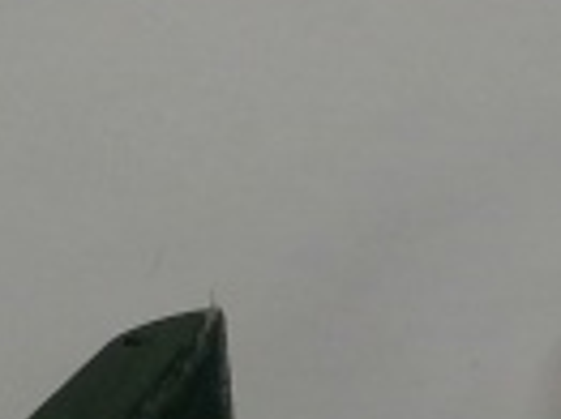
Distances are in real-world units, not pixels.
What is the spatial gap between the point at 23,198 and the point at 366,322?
0.097m

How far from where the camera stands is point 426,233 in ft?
0.741

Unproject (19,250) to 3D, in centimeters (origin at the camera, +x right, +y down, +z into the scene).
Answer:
(-6.1, 1.1, 24.1)

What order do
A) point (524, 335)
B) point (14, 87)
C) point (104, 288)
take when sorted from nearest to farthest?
point (524, 335) → point (104, 288) → point (14, 87)

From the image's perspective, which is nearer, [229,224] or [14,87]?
[229,224]

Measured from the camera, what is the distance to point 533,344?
0.199m

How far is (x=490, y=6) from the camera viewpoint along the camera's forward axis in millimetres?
283

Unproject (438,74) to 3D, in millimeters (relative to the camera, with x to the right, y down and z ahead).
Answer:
(45, -38, 265)

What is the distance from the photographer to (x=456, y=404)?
19.2cm

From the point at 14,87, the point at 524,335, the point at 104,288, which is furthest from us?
the point at 14,87

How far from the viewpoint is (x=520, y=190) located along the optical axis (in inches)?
9.09

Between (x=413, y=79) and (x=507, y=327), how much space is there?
8.8 cm

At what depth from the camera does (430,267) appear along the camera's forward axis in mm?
219

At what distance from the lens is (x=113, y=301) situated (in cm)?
22.6

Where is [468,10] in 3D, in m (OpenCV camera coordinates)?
(0.057, -0.060, 0.283)

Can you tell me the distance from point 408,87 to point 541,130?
0.131 ft

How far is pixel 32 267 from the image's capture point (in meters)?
0.237

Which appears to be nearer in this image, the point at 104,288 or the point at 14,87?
the point at 104,288

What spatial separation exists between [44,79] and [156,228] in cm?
7.1

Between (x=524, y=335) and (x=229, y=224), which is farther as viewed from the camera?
(x=229, y=224)

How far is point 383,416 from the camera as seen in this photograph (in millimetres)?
193

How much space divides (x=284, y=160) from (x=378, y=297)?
0.052 meters

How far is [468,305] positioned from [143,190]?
0.090 m
